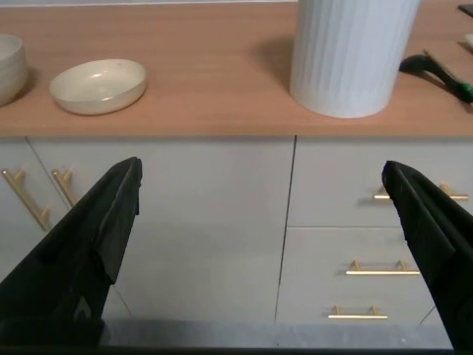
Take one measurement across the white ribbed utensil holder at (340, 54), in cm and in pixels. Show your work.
Real size: about 13.6 cm
Endpoints: (293, 49), (399, 61)
Size in pixels = sqrt((399 - 293)^2 + (61 - 49)^2) = 107 px
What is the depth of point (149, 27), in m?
0.611
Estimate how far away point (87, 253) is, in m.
0.081
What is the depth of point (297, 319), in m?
0.930
